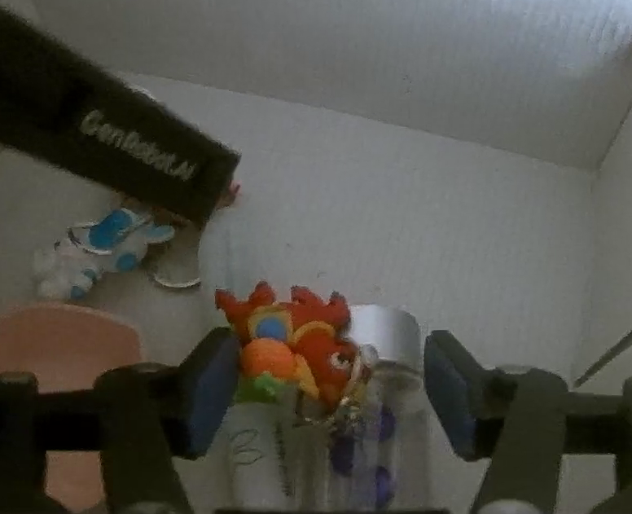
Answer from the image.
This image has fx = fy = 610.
Compute the depth of the spot at pixel (548, 265) in camera coordinates.
A: 15.9 cm B: 11.0 cm C: 22.8 cm D: 32.8 cm
C: 22.8 cm
Let me know the depth of the spot at pixel (378, 186).
A: 24.6 cm B: 48.8 cm C: 34.7 cm
A: 24.6 cm
Give me the direct distance from the spot at pixel (612, 214) to the spot at pixel (548, 265).
A: 2.2 cm B: 3.4 cm
B: 3.4 cm
